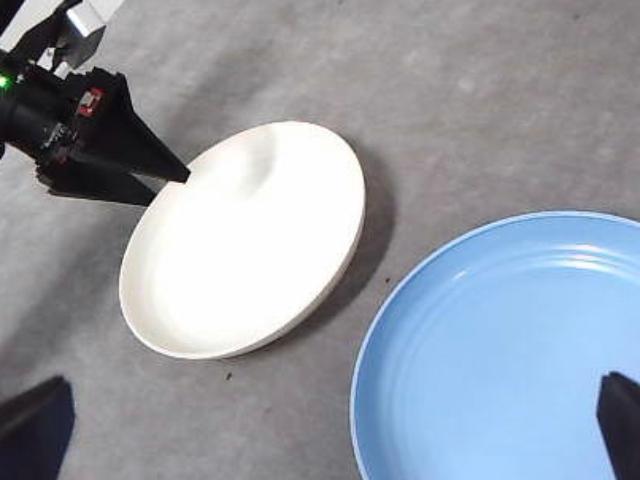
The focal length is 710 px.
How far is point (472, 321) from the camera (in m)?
0.401
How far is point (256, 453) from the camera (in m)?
0.424
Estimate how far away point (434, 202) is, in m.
0.473
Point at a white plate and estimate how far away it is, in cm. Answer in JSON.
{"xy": [245, 239], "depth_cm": 52.7}
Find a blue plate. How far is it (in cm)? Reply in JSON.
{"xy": [561, 402], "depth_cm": 35.9}
